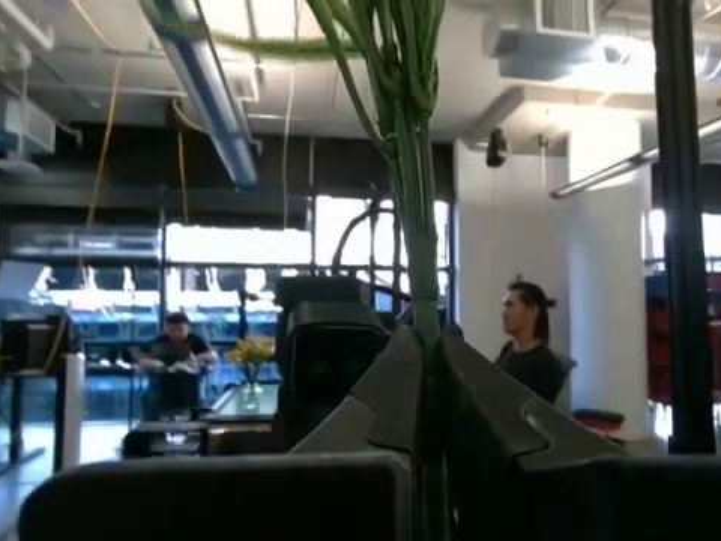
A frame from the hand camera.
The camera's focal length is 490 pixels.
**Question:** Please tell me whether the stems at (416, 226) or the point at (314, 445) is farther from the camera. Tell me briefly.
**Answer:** The stems at (416, 226) is further.

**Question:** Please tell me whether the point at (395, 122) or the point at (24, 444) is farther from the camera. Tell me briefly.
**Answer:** The point at (24, 444) is further.

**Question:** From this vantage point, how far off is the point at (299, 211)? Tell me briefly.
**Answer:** 4.21 meters.

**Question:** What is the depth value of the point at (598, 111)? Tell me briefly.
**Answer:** Close to 4.02 meters.

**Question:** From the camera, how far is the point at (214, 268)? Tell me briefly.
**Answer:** Depth: 3.99 meters.

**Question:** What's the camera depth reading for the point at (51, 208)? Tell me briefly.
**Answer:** It's roughly 3.96 meters from the lens.

